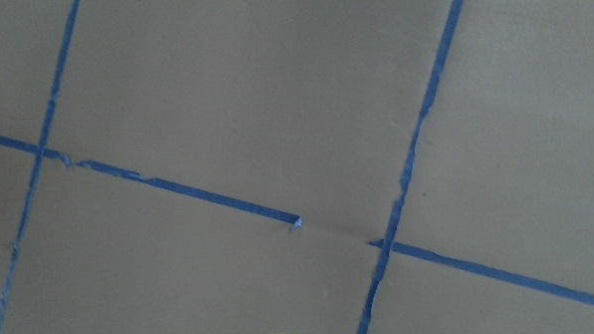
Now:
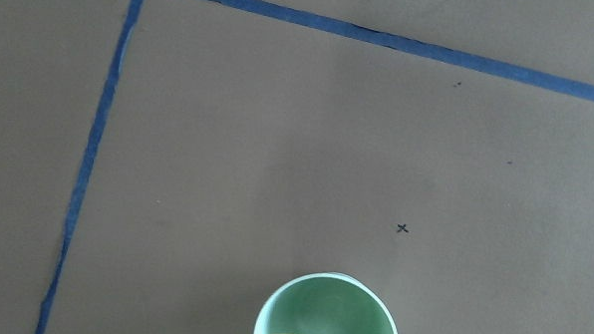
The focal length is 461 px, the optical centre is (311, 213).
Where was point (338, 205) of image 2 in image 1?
out of view
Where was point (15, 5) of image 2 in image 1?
[286, 261]
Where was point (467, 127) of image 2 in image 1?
out of view
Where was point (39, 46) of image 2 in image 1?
[307, 293]
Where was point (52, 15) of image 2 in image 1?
[316, 270]
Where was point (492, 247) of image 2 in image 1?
out of view
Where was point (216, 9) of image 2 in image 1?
[446, 270]
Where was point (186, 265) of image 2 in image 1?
out of view
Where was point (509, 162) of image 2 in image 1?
out of view
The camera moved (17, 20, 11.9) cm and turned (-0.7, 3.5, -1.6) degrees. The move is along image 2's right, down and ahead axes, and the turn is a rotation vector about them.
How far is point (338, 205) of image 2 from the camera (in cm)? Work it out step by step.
Match in image 1: out of view, so can't triangulate
Depth by eye ≈ 32.5 cm
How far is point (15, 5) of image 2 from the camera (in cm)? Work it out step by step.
Match in image 1: (286, 261)
Lens distortion: small
With the camera's turn undone = (286, 261) rotated by (0.7, -3.5, 1.6) degrees = (256, 254)
Parallax in y = 254 − 5 = 249 px
Pixels from centre = 254 − 213 = 41 px
Depth = (focal length × move down − pixels from centre × move ahead) ÷ parallax = (461 × 20 − 41 × 11.9) ÷ 249 = (9220 − 487.9) ÷ 249 = 8732.1 ÷ 249 = 35.1 cm
